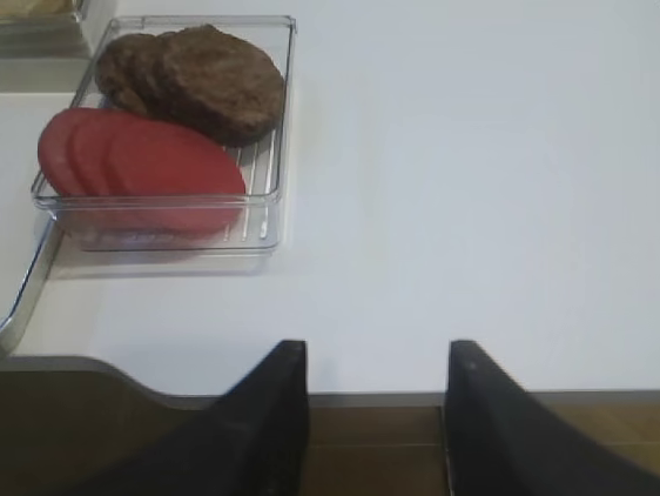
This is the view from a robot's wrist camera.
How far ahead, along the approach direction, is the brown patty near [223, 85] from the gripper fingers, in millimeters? Approximately 291 mm.
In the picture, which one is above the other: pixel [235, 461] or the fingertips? The fingertips.
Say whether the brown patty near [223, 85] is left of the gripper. Yes
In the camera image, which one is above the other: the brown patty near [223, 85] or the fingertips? The brown patty near [223, 85].
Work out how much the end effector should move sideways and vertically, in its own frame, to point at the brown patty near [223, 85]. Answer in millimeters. Left by 100 mm, up by 38 mm.
